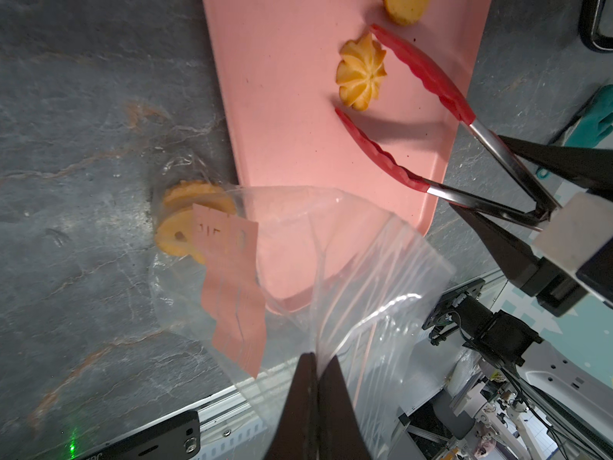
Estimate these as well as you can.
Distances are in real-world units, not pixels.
The distance of point (566,333) from point (491,313) is about 34 centimetres.
From the lens, point (456,262) is about 45 centimetres away.
Point (566,333) appears at a camera distance of 62 centimetres.
The distance from the camera to point (302,368) is 8 centimetres.
The camera sees point (563,234) at a depth of 11 centimetres.
